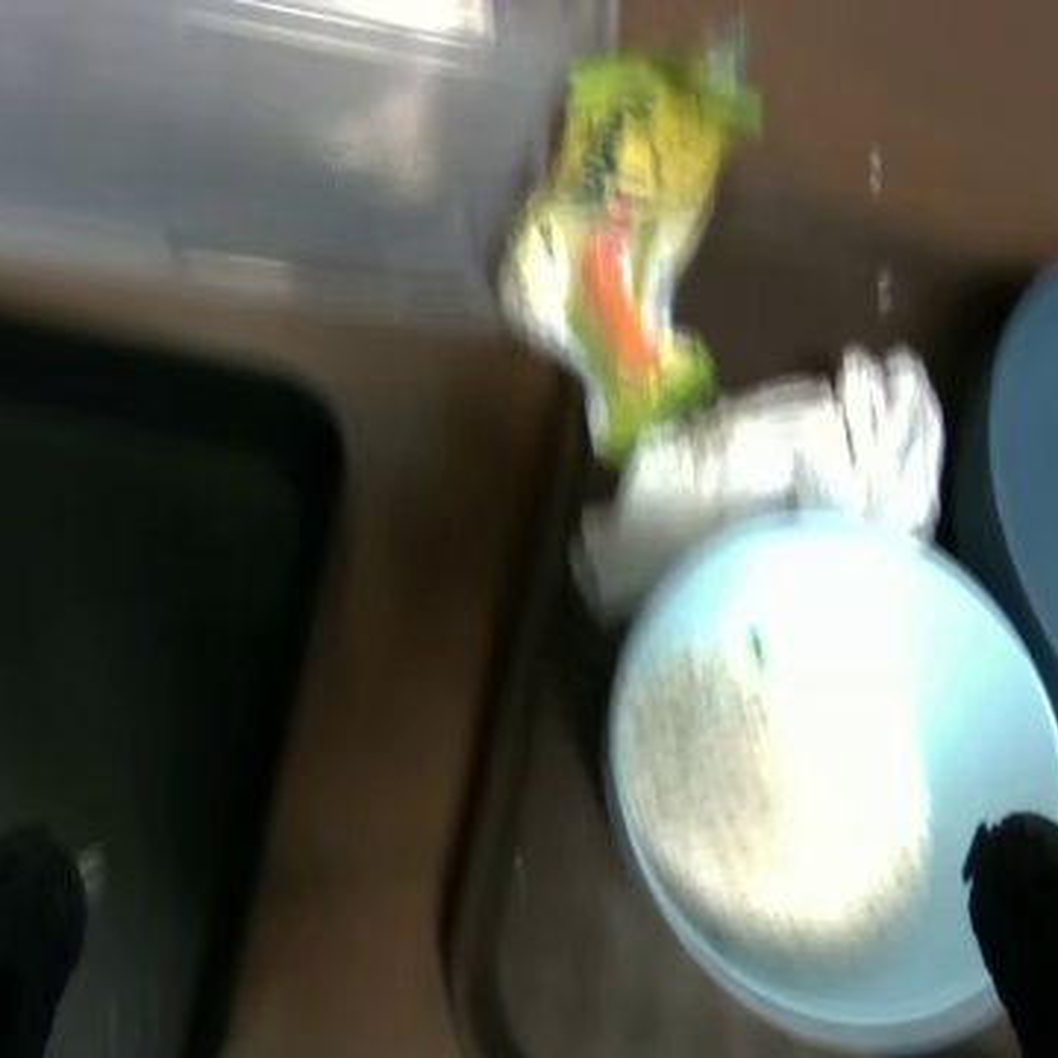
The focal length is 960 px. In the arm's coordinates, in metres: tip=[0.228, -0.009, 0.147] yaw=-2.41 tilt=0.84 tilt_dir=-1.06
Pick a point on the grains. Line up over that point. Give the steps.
Grains: at (747, 777)
Where the gripper would land: (362, 880)
Offset right in the picture ≈ 0.096 m
Offset up in the picture ≈ 0.026 m
Picture right, in the arm's axes = (cos(yaw), sin(yaw)) = (cos(-2.41), sin(-2.41)) = (-0.744, -0.668)
Picture up, in the arm's axes = (-sin(yaw), cos(yaw)) = (0.668, -0.744)
Move = offset right × picture right + offset up × picture up = 0.096 × (-0.744, -0.668) + 0.026 × (0.668, -0.744) = (-0.054, -0.083) m
Goal = tip + move = (0.228, -0.009) + (-0.054, -0.083) = (0.174, -0.092) m
Length of the move = √((-0.054)² + (-0.083)²) = 0.099 m
Lined up before the move (within 0.02 m)? 0.099 ≥ 0.02, so no
